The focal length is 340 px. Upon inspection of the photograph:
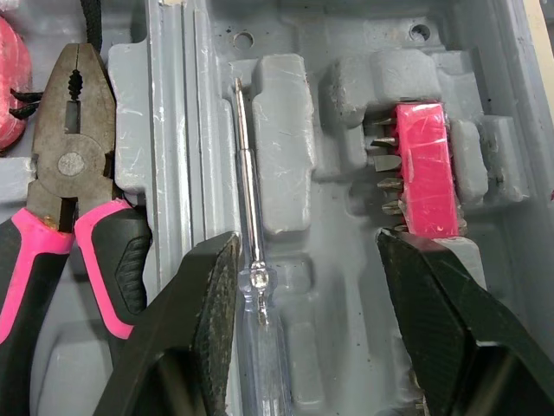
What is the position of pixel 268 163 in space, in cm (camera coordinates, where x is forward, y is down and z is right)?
(11.2, -1.5, -0.3)

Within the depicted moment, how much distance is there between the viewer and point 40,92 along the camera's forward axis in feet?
0.398

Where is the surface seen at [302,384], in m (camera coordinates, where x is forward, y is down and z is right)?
(0.105, 0.054, 0.007)

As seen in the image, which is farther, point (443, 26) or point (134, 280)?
point (443, 26)

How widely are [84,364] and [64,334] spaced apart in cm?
1.2

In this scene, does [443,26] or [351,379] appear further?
[443,26]

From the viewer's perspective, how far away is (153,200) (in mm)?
105

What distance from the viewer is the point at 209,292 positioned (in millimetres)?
72

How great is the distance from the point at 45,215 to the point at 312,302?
0.087m

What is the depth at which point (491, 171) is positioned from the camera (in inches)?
4.59

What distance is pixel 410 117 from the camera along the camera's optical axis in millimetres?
113

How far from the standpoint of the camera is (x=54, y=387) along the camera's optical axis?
0.097m

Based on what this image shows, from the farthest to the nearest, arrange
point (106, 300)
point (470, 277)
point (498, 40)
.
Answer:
point (498, 40)
point (106, 300)
point (470, 277)

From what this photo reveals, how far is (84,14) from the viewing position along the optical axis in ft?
0.385

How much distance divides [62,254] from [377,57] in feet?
0.396

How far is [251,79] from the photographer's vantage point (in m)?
0.118

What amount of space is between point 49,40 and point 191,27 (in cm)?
5.3

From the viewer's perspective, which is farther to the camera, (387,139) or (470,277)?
(387,139)

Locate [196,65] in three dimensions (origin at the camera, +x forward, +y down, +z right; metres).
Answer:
(0.113, -0.048, -0.028)

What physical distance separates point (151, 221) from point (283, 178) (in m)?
0.043

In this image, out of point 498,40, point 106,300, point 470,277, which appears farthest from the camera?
point 498,40

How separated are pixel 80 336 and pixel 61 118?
70 mm

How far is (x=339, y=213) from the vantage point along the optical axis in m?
0.114
